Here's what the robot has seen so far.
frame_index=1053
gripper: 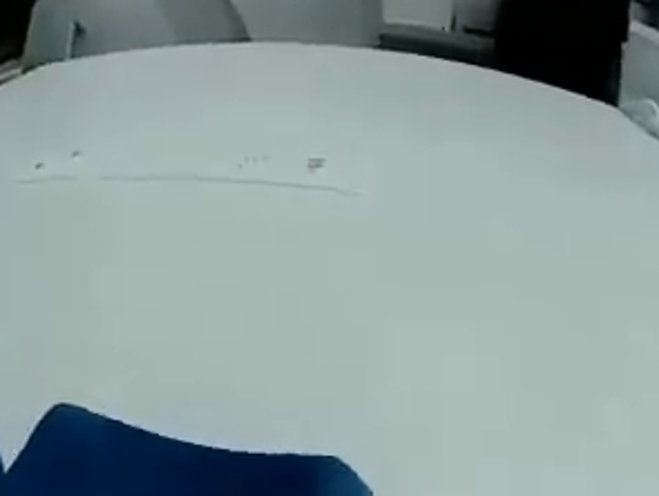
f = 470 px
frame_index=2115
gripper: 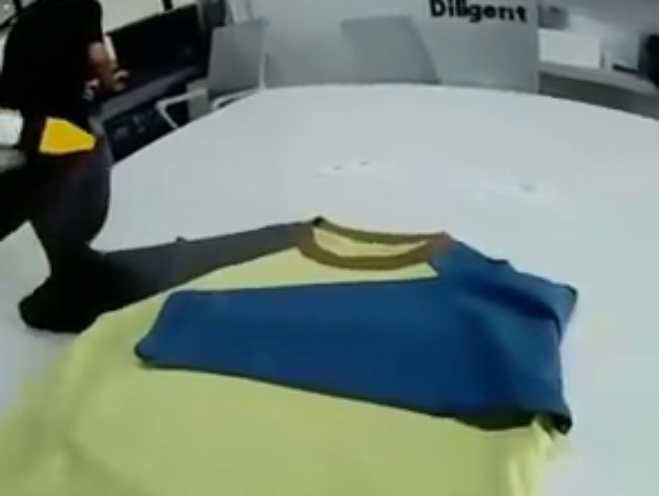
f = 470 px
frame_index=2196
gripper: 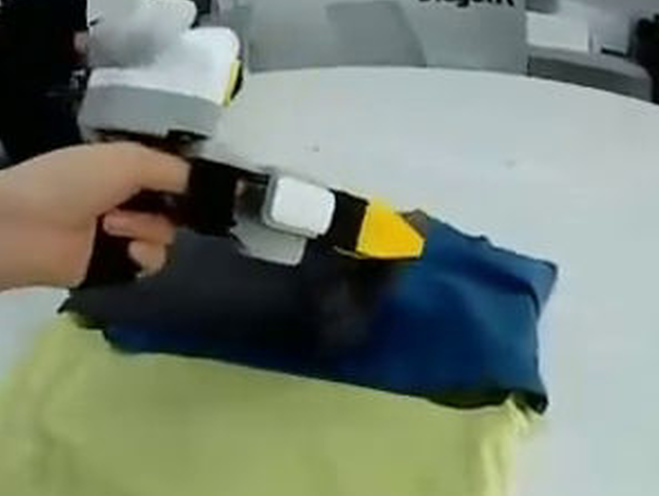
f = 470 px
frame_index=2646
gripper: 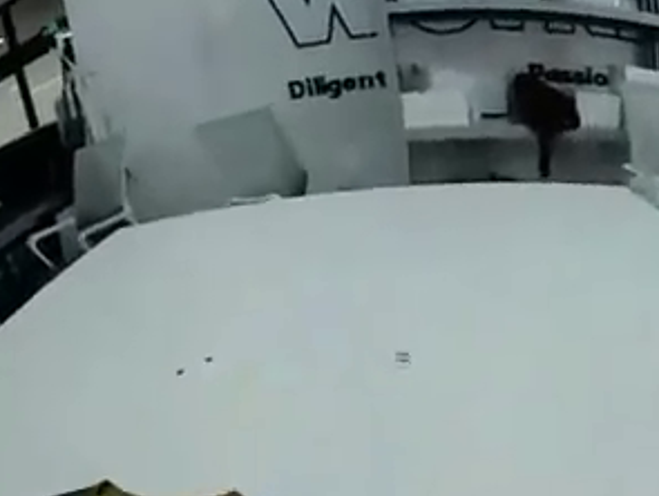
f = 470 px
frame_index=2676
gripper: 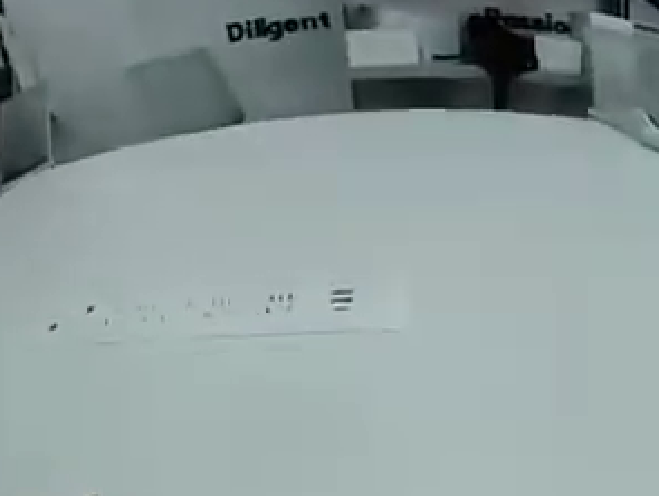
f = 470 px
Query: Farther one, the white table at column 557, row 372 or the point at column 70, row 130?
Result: the point at column 70, row 130
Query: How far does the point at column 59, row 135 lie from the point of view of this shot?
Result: 219.0 centimetres
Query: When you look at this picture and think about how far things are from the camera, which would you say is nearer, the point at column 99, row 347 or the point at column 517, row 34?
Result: the point at column 99, row 347
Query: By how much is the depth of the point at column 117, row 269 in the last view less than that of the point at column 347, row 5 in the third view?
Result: 149.9 centimetres
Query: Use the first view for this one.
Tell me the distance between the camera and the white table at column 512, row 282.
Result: 22.9 centimetres
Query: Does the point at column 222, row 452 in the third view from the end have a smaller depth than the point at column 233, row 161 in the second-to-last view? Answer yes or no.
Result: yes
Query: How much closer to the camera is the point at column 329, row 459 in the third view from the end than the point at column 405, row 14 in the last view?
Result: 165.6 centimetres
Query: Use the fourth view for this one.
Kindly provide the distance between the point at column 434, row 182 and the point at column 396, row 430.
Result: 219.6 centimetres
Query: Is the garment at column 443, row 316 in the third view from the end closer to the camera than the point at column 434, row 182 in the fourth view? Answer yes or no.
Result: yes
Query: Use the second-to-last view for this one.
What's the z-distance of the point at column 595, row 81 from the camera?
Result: 223.6 centimetres
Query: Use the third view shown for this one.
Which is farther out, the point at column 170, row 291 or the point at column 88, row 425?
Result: the point at column 170, row 291
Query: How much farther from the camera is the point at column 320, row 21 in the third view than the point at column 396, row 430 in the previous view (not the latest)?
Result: 215.3 centimetres
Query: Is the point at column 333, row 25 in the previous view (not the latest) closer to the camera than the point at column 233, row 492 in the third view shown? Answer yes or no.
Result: no
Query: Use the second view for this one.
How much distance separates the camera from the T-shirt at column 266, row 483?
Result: 21.2 centimetres
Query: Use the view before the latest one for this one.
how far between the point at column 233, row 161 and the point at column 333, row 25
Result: 106.2 centimetres
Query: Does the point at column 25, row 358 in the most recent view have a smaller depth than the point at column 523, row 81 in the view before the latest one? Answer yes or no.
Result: yes
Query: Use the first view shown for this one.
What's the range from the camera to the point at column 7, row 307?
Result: 19.2 centimetres
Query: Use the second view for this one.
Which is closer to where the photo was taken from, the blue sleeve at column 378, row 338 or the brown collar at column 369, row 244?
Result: the blue sleeve
